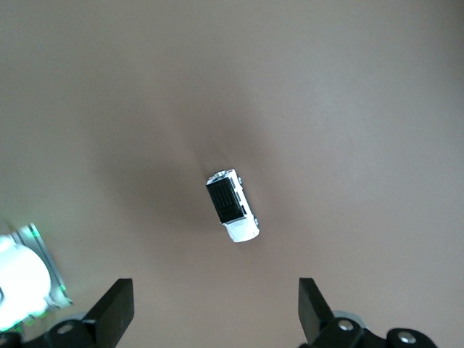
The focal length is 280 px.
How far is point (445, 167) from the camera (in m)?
0.431
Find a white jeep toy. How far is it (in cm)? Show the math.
Position in the image: (225, 188)
Edges: (218, 171), (246, 240)
Size in the image = sqrt((246 - 218)**2 + (240 - 171)**2) = 74 px
Real size ~ 12.2 cm
Distance from the camera = focal length * real size / size in the image = 280 * 12.2 / 74 = 46.2 cm
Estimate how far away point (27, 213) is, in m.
0.598
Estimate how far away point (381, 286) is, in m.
0.487
